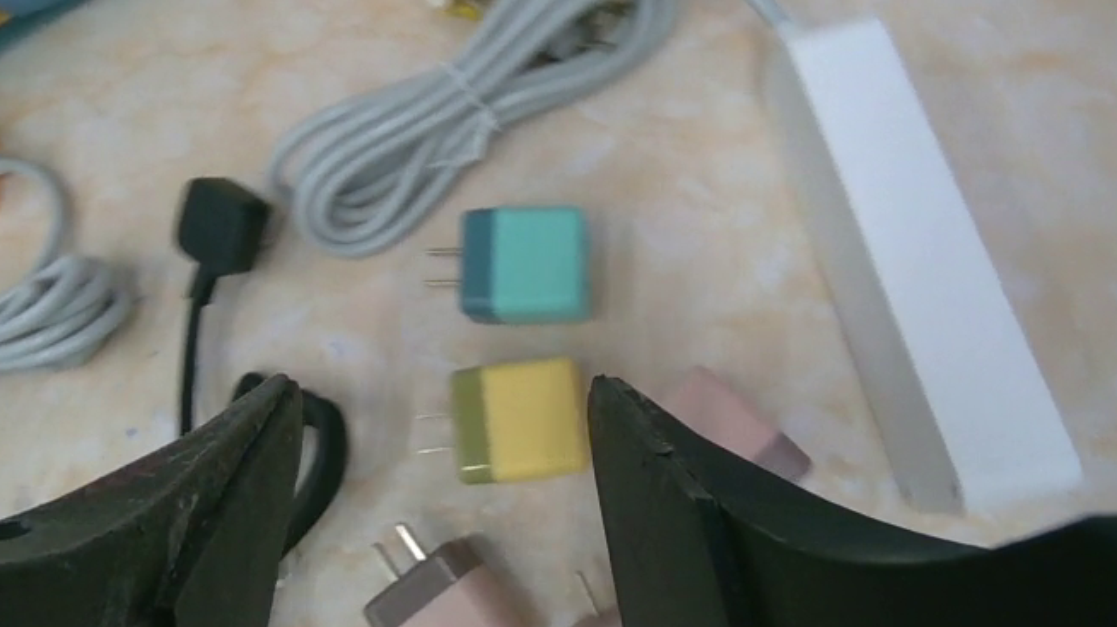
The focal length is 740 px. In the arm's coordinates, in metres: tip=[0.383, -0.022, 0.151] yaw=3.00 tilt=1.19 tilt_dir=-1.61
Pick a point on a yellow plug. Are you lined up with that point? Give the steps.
Yellow plug: pixel (525, 416)
Where the gripper would land, going straight down: (538, 443)
Offset right in the picture ~ -0.004 m
Offset up in the picture ~ 0.009 m
Picture right, in the arm's axes = (cos(yaw), sin(yaw)) = (cos(3.00), sin(3.00)) = (-0.990, 0.141)
Picture up, in the arm's axes = (-sin(yaw), cos(yaw)) = (-0.141, -0.990)
Move = offset right * picture right + offset up * picture up = -0.004 * (-0.990, 0.141) + 0.009 * (-0.141, -0.990) = (0.003, -0.009) m
Target = tip + move = (0.383, -0.022) + (0.003, -0.009) = (0.386, -0.031) m
Distance to move = sqrt(0.003**2 + (-0.009)**2) = 0.009 m
Lined up (within 0.02 m)? 0.009 < 0.02, so yes
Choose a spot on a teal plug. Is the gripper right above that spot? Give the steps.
Teal plug: pixel (528, 263)
Where the gripper would land, going straight down: (538, 443)
Offset right in the picture ~ -0.001 m
Offset up in the picture ~ 0.064 m
Picture right, in the arm's axes = (cos(yaw), sin(yaw)) = (cos(3.00), sin(3.00)) = (-0.990, 0.141)
Picture up, in the arm's axes = (-sin(yaw), cos(yaw)) = (-0.141, -0.990)
Move = offset right * picture right + offset up * picture up = -0.001 * (-0.990, 0.141) + 0.064 * (-0.141, -0.990) = (-0.008, -0.064) m
Target = tip + move = (0.383, -0.022) + (-0.008, -0.064) = (0.375, -0.086) m
Distance to move = sqrt((-0.008)**2 + (-0.064)**2) = 0.064 m
Lined up (within 0.02 m)? 0.064 >= 0.02, so no
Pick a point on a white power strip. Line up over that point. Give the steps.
White power strip: pixel (907, 248)
Where the gripper would land, going straight down: (538, 443)
Offset right in the picture ~ 0.116 m
Offset up in the picture ~ 0.052 m
Picture right, in the arm's axes = (cos(yaw), sin(yaw)) = (cos(3.00), sin(3.00)) = (-0.990, 0.141)
Picture up, in the arm's axes = (-sin(yaw), cos(yaw)) = (-0.141, -0.990)
Move = offset right * picture right + offset up * picture up = 0.116 * (-0.990, 0.141) + 0.052 * (-0.141, -0.990) = (-0.122, -0.035) m
Target = tip + move = (0.383, -0.022) + (-0.122, -0.035) = (0.261, -0.057) m
Distance to move = sqrt((-0.122)**2 + (-0.035)**2) = 0.127 m
Already lined up (within 0.02 m)? 0.127 >= 0.02, so no
